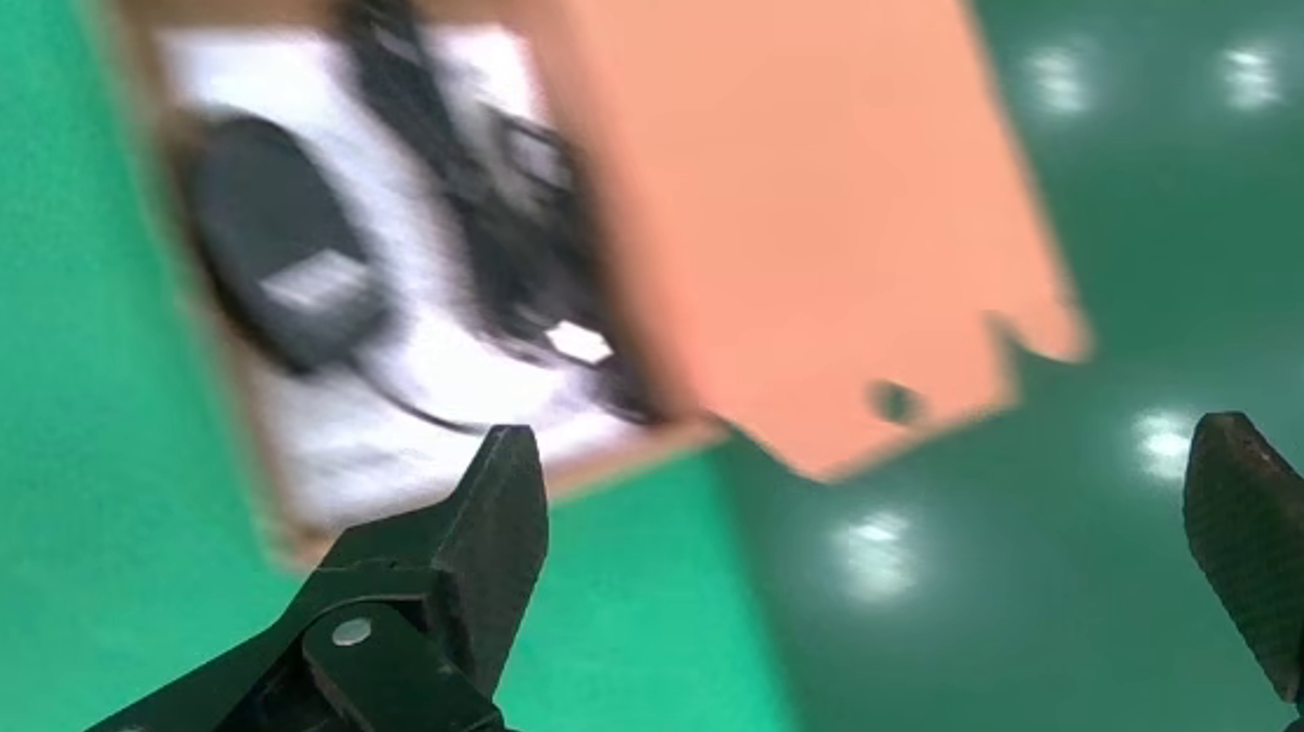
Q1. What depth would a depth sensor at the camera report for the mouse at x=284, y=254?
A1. about 401 millimetres

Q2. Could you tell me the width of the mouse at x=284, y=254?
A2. about 56 millimetres

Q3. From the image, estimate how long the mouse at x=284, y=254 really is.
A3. about 105 millimetres

